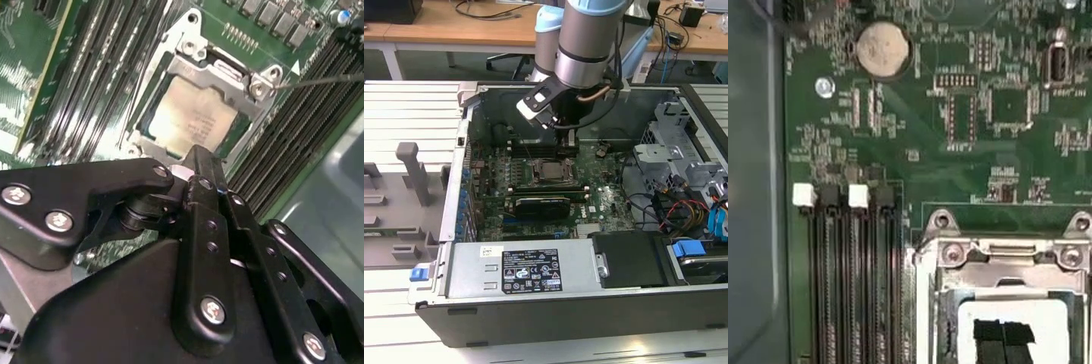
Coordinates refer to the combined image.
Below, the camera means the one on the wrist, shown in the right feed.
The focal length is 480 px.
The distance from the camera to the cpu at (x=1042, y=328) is 18.7 cm.
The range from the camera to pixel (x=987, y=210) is 19.4 cm.
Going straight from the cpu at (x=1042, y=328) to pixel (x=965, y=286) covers 3.4 cm.
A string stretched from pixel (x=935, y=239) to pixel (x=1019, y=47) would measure 8.3 cm.
